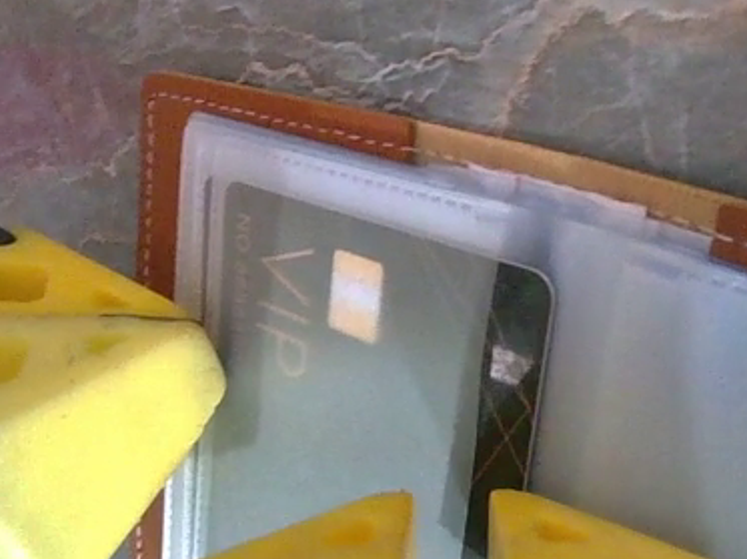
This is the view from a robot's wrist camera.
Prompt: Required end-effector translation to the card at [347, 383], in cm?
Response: 1.6 centimeters left; 0.4 centimeters up; 2.3 centimeters forward

